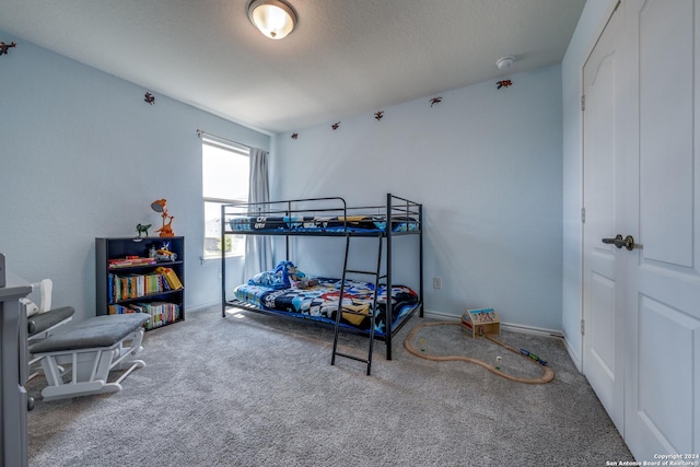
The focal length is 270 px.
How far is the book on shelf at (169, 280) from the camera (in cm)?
294.1
